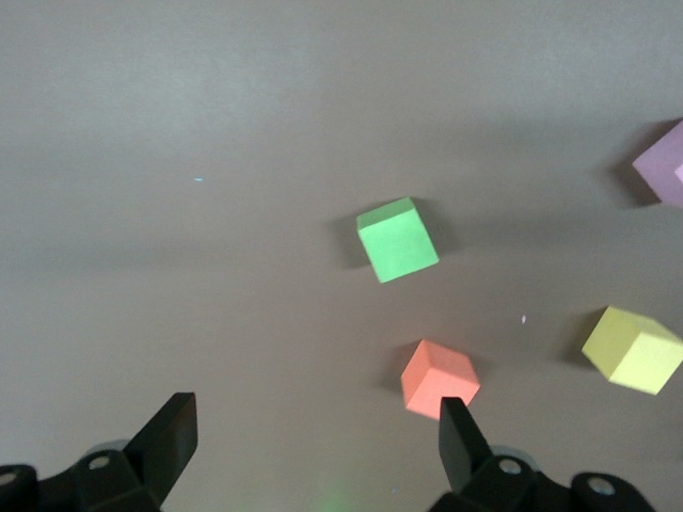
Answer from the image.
Which is closer to the gripper's jaws: the green cube at (x=396, y=239), or the orange cube at (x=439, y=377)?
the green cube

